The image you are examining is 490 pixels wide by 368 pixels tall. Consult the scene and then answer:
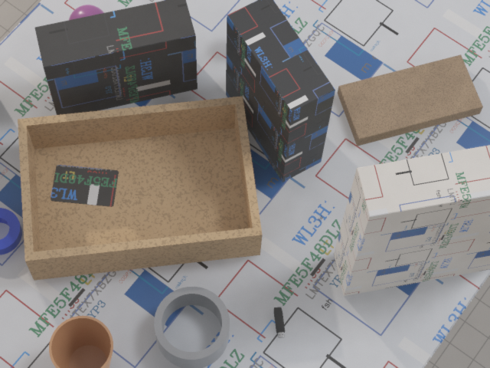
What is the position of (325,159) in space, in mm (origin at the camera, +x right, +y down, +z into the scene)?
(111, -34, 1589)

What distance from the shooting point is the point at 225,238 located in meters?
1.459

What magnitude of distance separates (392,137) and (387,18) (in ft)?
0.632

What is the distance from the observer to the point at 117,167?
1.574 meters

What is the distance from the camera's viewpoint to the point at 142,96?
160.6cm

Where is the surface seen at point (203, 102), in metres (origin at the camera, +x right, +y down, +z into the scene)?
(-0.056, -0.109, 1.536)

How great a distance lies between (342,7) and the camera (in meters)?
1.688

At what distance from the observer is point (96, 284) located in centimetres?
150.9

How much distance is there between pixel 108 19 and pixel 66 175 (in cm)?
22.4

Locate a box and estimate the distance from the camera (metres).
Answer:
[278,87], 1.392 metres

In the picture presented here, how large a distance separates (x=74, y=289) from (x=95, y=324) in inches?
4.23

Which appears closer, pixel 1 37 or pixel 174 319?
pixel 174 319

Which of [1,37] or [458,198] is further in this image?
[1,37]

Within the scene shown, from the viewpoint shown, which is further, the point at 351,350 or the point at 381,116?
the point at 381,116

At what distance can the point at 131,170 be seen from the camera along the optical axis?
1.573 m

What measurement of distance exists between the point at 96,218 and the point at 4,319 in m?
0.179

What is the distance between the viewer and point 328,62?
1650mm

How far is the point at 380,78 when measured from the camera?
1.615 meters
